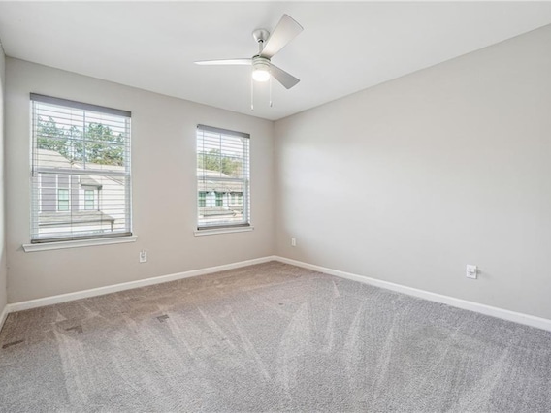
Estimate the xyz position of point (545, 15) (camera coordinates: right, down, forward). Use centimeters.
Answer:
(204, -145, 203)

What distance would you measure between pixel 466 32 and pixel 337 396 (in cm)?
287

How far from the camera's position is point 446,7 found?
198cm

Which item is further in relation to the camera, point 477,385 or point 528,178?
point 528,178

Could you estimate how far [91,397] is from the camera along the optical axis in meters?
1.58

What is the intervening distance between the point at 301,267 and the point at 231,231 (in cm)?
121

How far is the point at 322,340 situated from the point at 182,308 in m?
1.44

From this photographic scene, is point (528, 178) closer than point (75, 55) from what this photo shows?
Yes

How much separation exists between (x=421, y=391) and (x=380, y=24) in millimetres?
2570

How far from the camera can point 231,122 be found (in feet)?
14.1

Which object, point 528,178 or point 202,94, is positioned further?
point 202,94

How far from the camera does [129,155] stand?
342 centimetres

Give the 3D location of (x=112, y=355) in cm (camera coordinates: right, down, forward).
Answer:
(-114, 104, 199)

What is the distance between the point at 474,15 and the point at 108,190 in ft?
12.7

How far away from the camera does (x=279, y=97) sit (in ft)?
12.2

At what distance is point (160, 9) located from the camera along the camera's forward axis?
81.4 inches

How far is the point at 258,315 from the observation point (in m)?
2.60

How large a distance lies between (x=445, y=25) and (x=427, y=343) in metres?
2.49

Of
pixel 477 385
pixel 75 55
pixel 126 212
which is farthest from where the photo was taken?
pixel 126 212

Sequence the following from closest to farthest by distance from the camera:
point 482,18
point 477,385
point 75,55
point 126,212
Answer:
point 477,385
point 482,18
point 75,55
point 126,212

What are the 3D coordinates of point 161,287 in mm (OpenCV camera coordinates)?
(-1380, 985, 3445)

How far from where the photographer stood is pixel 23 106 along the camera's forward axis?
2.79 metres

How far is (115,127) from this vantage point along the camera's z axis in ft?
11.0
